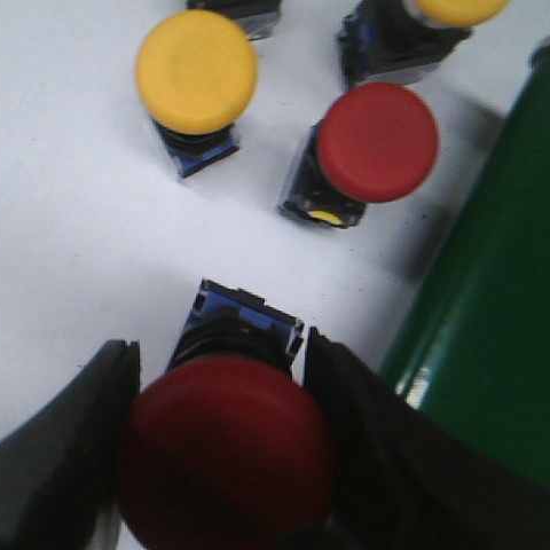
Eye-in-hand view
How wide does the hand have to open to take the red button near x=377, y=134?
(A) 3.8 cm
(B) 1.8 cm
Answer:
A
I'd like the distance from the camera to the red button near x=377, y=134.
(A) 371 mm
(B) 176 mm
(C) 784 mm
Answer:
B
